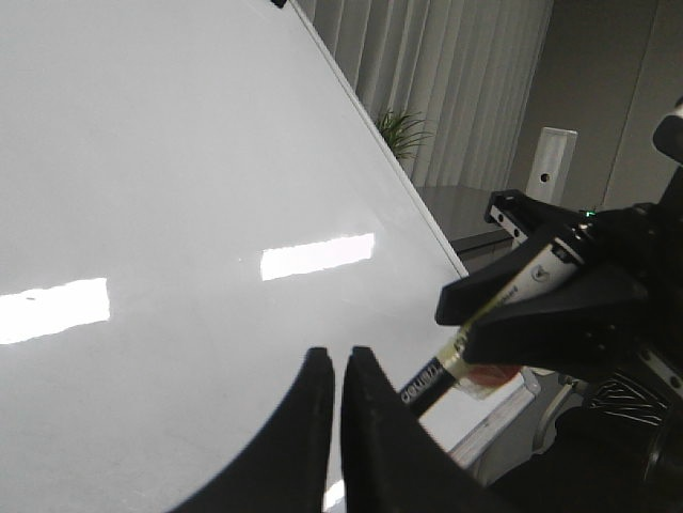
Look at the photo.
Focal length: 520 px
Which vertical direction in the frame gets the marker at (427,379) over to the board at (160,160)?
up
Which way — left or right — should the gripper slide to line up with the board at (160,160)?
left
The board at (160,160) is fixed in place. Closer to the camera or farther from it: which way does the marker at (427,379) have to go to reach it?
farther
